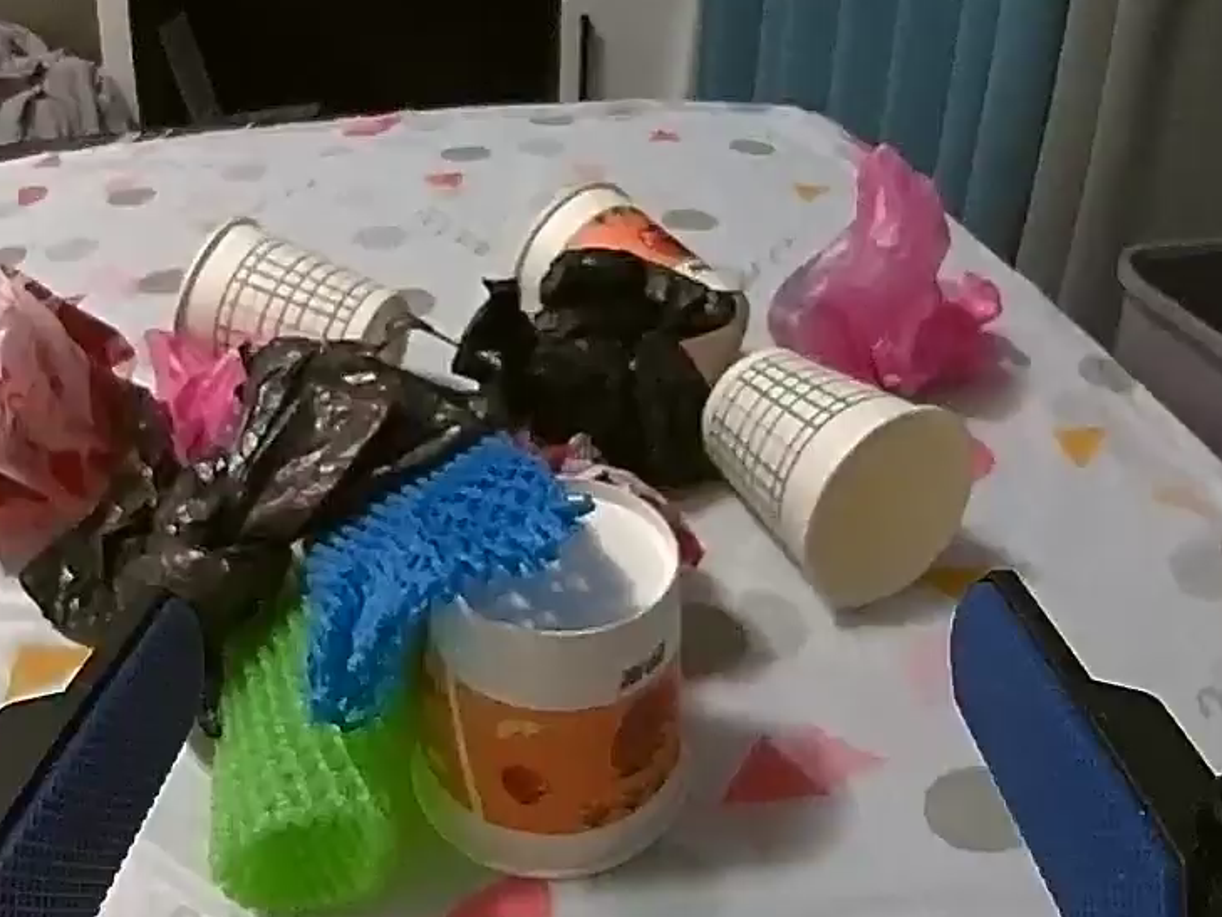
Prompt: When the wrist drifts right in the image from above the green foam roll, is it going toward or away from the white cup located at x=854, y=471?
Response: toward

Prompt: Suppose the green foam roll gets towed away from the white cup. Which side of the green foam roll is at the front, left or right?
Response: left

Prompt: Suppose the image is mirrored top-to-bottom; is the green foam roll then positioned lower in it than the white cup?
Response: no

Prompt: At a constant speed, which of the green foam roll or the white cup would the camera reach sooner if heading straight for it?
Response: the green foam roll

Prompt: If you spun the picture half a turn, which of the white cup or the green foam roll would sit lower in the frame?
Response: the white cup

